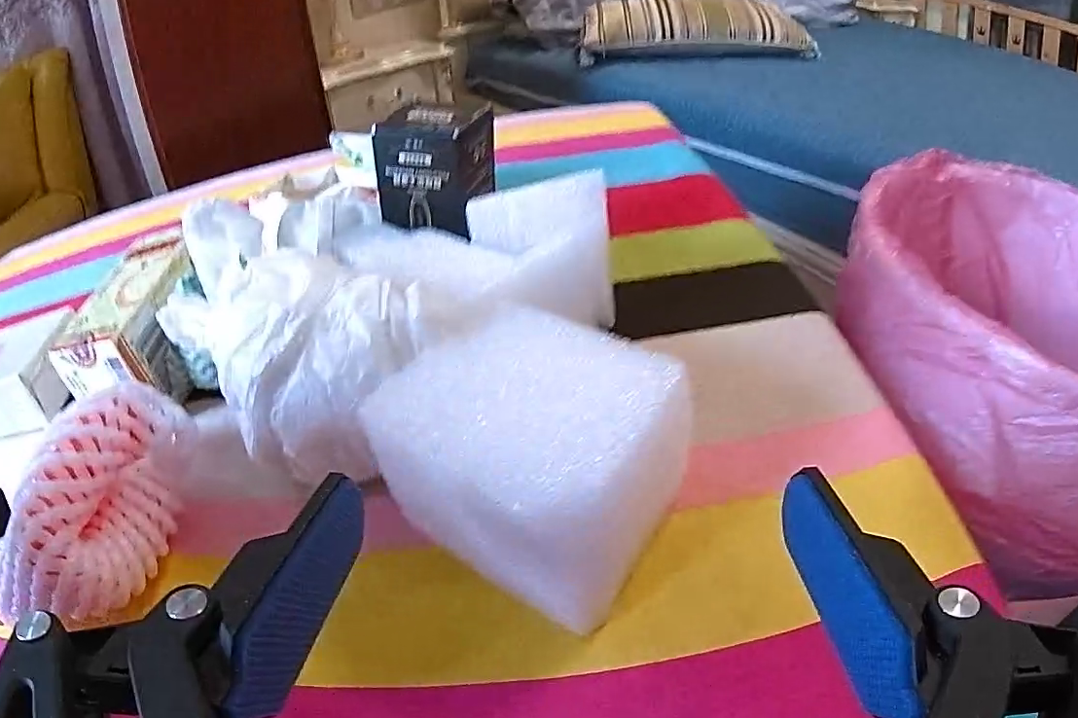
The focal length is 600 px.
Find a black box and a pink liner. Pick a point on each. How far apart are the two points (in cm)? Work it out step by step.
Black box: at (436, 168), depth ≈ 22.9 cm
Pink liner: at (1049, 363), depth ≈ 15.7 cm
Offset across the image ≈ 22.9 cm
Depth offset = 22.9 - 15.7 = 7.2 cm
Total distance = √(offset across the image² + depth offset²) = √(22.9² + 7.2²) = 24.0 cm
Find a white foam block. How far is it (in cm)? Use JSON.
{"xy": [533, 441], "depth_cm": 13.5}
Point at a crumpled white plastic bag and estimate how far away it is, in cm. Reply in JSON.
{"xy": [300, 314], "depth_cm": 16.2}
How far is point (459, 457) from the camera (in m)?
0.14
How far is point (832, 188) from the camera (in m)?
0.82
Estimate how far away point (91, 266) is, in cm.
39.8
